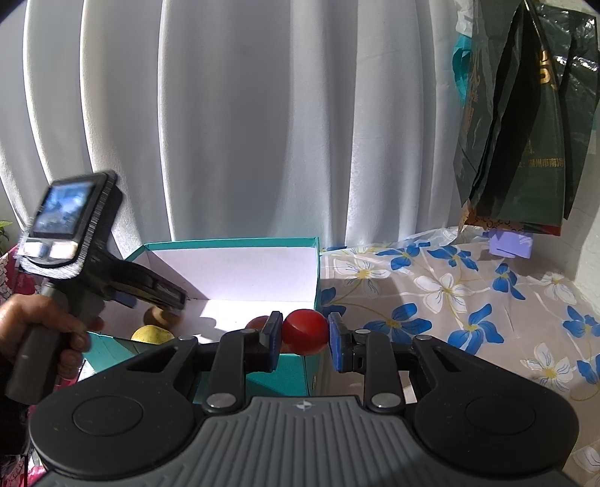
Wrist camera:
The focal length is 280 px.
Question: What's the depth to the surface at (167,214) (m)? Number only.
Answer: 0.462

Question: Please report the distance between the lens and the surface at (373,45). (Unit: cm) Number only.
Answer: 38.1

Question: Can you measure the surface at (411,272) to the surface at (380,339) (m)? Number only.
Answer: 0.416

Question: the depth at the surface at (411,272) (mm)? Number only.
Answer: 470

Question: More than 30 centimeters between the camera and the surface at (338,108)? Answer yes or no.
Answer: Yes

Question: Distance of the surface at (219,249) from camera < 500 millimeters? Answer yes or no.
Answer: Yes

